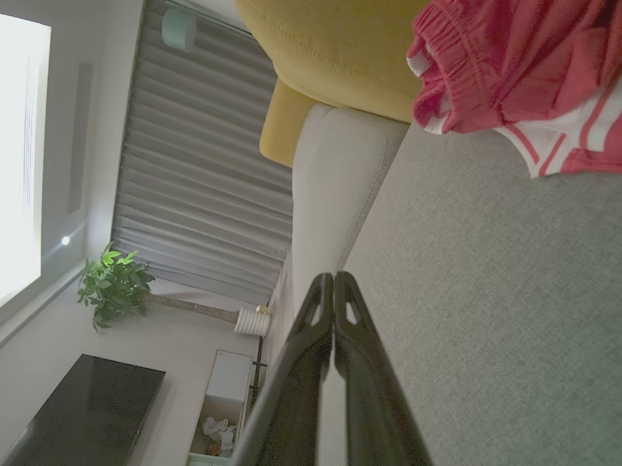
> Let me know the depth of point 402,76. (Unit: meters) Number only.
0.508
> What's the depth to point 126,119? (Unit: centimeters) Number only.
367.2
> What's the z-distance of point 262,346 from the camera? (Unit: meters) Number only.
3.712
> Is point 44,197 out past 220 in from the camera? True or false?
false
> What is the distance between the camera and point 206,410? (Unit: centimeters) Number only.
265.1
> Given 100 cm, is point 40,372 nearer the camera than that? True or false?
false
